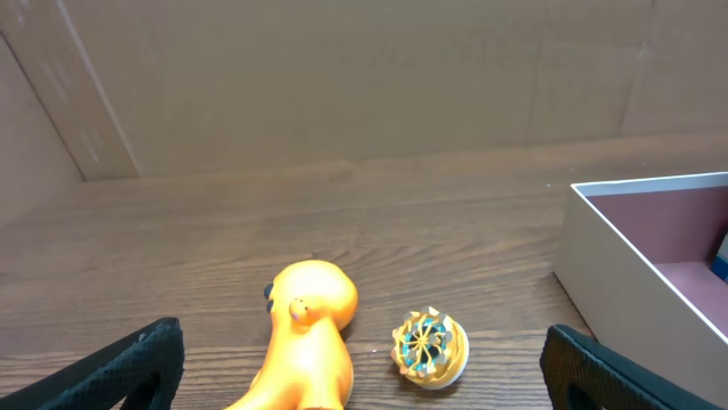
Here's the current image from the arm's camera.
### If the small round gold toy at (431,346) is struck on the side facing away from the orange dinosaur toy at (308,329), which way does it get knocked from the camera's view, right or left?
Left

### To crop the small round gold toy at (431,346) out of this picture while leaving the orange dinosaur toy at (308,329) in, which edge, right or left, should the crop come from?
Right

